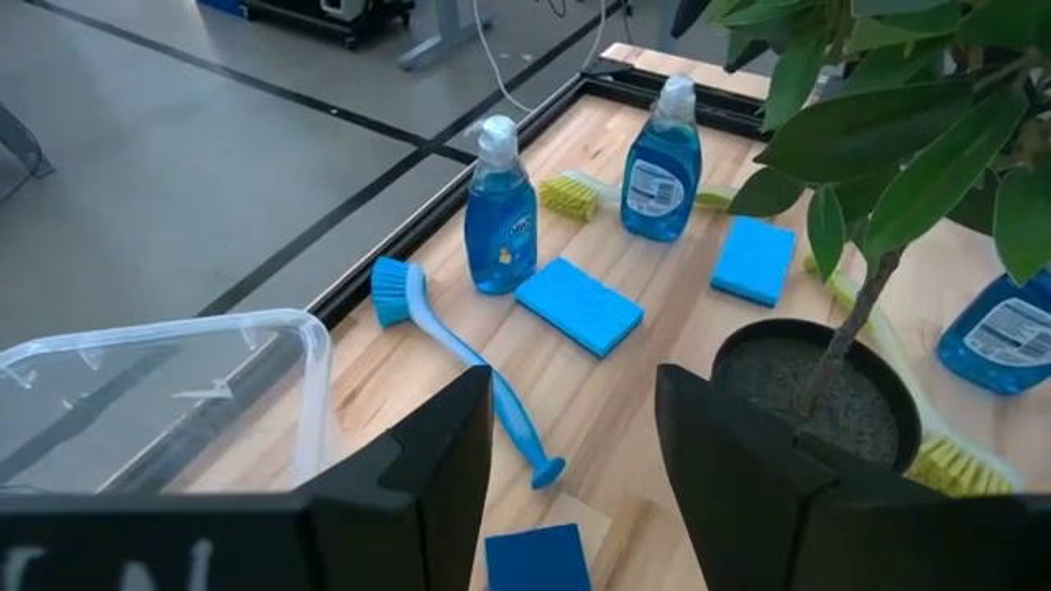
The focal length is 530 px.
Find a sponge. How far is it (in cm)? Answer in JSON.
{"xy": [752, 263], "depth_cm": 51.8}
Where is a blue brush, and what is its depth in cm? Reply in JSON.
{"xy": [399, 279], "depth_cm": 48.1}
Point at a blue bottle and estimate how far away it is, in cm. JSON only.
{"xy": [994, 345], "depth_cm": 41.5}
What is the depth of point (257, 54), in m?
2.819
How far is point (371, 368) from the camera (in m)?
0.455
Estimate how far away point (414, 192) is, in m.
2.014
